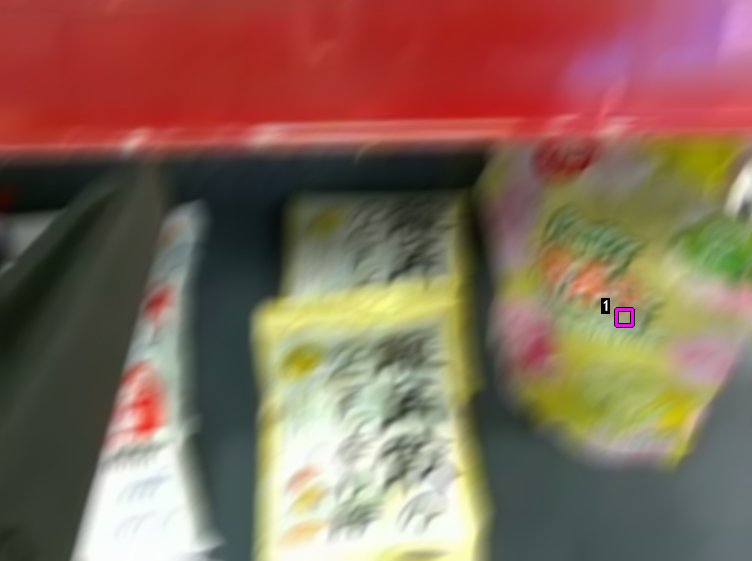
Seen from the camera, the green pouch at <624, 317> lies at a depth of 46.1 cm.
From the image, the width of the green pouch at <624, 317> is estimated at 14.4 cm.
